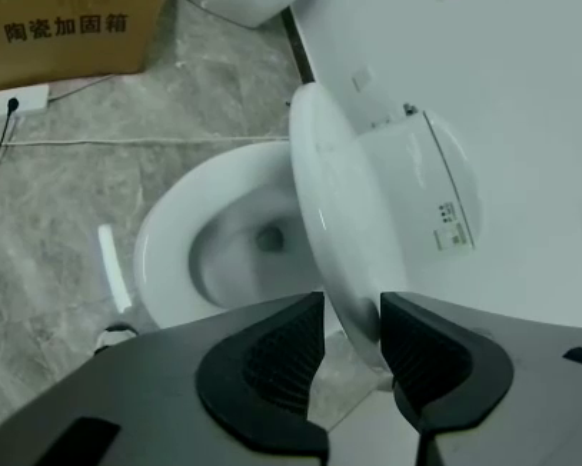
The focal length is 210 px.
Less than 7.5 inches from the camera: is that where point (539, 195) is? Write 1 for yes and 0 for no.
0

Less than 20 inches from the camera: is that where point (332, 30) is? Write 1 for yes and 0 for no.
0

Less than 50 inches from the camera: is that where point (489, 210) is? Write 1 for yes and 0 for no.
1

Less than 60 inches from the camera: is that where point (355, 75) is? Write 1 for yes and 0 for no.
1

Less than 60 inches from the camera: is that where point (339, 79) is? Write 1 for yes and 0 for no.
1

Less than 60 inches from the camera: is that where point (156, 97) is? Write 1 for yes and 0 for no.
1

